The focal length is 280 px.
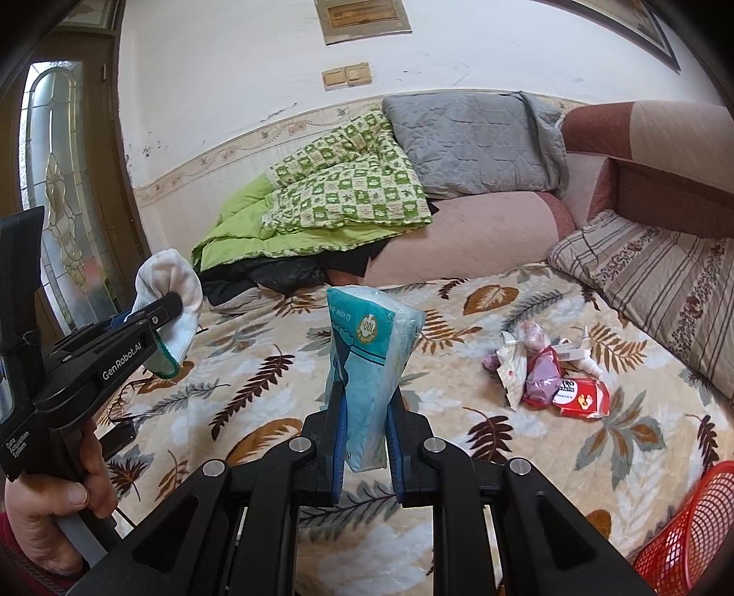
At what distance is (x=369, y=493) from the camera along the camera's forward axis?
26.4 centimetres

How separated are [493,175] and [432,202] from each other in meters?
0.233

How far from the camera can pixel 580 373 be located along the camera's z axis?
338 millimetres

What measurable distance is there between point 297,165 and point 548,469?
973 mm

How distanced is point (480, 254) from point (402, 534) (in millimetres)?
693

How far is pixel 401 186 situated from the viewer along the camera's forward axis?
682mm

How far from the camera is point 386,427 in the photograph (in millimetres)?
104

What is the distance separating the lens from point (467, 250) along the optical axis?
0.715 metres

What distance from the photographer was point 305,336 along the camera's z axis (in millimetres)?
592

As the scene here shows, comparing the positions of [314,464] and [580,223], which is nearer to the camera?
[314,464]

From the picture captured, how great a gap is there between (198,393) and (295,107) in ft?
3.213

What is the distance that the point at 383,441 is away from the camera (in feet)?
0.363

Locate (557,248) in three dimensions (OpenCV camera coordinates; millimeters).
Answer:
(545, -192, 630)

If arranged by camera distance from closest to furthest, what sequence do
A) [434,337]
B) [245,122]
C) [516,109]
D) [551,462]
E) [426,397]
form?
1. [551,462]
2. [426,397]
3. [434,337]
4. [516,109]
5. [245,122]

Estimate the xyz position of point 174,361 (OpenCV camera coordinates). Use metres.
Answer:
(-0.137, 0.033, 0.172)

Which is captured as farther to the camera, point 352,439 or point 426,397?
point 426,397

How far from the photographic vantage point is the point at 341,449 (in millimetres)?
87

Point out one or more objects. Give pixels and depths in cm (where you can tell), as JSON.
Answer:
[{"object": "red basket", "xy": [683, 537]}, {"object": "blue tissue pack", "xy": [367, 366], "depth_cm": 10.4}]
